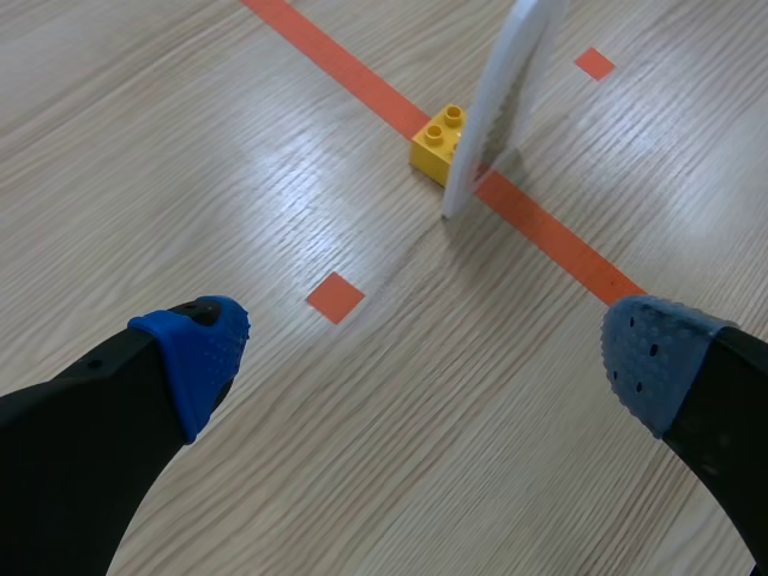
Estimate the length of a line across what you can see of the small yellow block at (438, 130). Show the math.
Physical span ≈ 3.5 cm
Opposite edges: (425, 173), (446, 106)
Span in the image = √((446 - 425)² + (173 - 106)²) = 70 px
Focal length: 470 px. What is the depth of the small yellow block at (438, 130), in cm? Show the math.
Distance from the camera = focal length × physical span / span in the image = 470 × 3.5 / 70 = 23.5 cm
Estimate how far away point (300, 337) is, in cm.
21.5
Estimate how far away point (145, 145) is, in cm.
24.4
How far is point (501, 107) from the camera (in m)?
0.184
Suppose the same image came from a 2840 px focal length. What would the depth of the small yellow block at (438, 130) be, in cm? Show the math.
Distance from the camera = focal length × physical span / span in the image = 2840 × 3.5 / 70 = 142.0 cm
